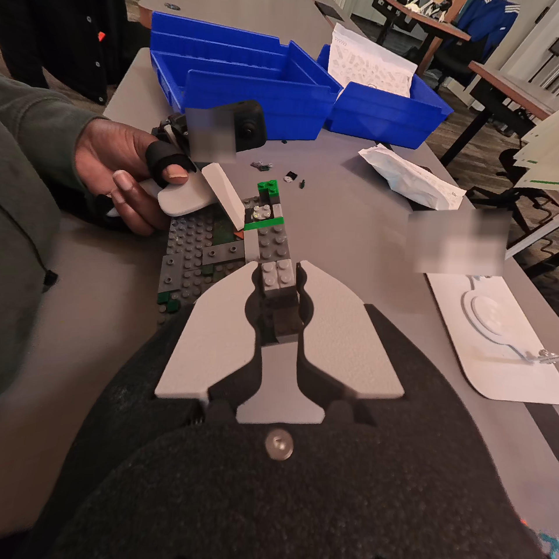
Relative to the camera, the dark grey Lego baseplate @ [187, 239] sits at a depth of 0.187 m.
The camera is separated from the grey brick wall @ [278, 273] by 0.128 m.
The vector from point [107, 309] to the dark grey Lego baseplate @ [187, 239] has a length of 0.117 m.
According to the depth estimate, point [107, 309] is 0.226 m from the camera.
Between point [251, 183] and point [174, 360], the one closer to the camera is point [174, 360].
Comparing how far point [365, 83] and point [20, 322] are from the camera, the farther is point [365, 83].
